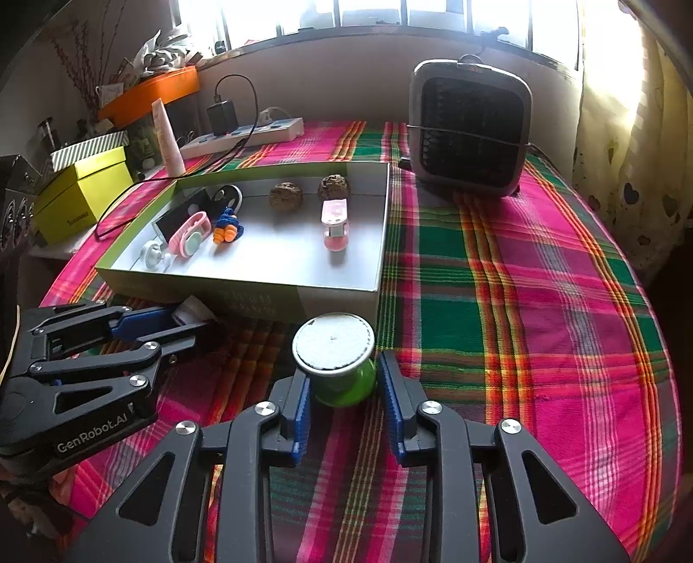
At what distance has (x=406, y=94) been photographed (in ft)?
1.41

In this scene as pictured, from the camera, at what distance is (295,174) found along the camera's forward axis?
0.23 meters

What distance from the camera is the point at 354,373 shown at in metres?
0.10

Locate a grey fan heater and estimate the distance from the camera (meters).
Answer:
(469, 129), 0.183 meters

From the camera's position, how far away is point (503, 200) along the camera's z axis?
0.751 feet

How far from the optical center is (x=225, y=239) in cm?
20.1

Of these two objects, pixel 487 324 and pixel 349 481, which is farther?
pixel 487 324

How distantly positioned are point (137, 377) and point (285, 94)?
0.62 metres

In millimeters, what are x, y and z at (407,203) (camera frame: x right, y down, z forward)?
(57, -79, 227)

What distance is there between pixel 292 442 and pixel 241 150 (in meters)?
0.45

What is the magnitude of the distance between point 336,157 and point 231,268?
0.21m

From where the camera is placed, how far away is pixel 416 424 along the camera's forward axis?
7.3 cm

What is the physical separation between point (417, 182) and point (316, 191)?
104 millimetres

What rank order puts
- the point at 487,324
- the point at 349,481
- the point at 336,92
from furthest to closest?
1. the point at 336,92
2. the point at 487,324
3. the point at 349,481

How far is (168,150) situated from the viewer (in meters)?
0.32

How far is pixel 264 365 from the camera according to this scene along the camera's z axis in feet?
0.44

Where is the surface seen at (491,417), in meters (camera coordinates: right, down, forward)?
(0.072, 0.063, 0.106)

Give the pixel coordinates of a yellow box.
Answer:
(82,195)

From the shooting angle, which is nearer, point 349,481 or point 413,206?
point 349,481
